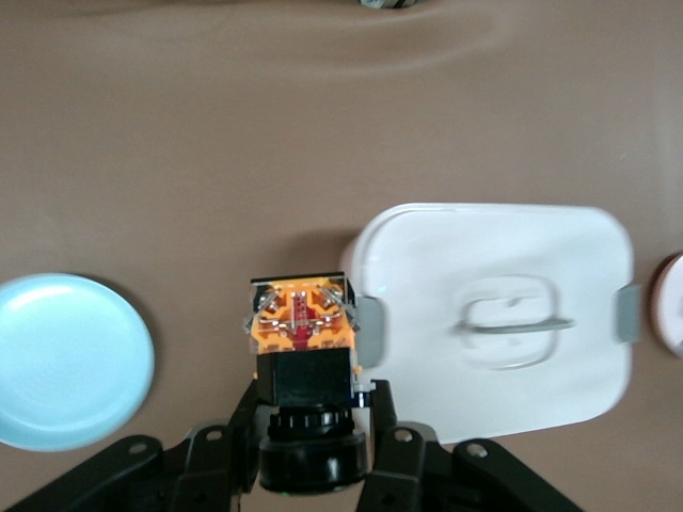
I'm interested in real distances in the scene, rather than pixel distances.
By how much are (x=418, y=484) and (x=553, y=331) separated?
405 mm

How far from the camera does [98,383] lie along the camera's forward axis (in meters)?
0.449

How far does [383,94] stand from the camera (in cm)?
53.6

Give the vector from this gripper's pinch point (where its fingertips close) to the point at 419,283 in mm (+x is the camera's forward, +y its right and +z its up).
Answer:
(227, 81, 41)

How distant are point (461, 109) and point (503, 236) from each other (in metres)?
0.240

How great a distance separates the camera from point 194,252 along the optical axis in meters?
0.480

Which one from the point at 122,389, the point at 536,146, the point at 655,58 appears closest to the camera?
the point at 122,389

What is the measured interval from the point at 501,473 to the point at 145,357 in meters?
0.445

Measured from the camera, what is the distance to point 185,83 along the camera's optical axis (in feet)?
1.544

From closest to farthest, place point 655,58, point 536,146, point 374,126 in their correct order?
1. point 374,126
2. point 536,146
3. point 655,58

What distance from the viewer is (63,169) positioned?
0.441m

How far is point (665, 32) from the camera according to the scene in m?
0.662

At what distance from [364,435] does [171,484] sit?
0.187 ft

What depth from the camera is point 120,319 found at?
1.478 ft

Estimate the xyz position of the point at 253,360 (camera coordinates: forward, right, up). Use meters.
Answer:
(0.503, -0.111, -0.121)

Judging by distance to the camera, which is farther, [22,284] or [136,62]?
[136,62]

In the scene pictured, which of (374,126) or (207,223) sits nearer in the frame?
(207,223)

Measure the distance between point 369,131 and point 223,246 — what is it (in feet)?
0.771

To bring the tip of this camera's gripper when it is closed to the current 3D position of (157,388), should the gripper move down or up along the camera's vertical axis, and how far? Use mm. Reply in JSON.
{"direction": "down", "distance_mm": 86}

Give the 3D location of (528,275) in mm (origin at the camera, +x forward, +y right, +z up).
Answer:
(428, 191, -16)

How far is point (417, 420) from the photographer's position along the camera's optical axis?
394 millimetres

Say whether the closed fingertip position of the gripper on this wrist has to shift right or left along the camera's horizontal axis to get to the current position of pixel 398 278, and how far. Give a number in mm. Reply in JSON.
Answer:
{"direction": "right", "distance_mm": 60}

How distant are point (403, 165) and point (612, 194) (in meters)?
0.357

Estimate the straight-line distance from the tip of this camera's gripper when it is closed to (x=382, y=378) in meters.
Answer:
0.228

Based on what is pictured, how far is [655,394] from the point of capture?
686mm

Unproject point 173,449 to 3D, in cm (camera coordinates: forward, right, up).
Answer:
(11.8, -4.9, -5.4)

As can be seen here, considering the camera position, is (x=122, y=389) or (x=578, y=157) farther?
(x=578, y=157)
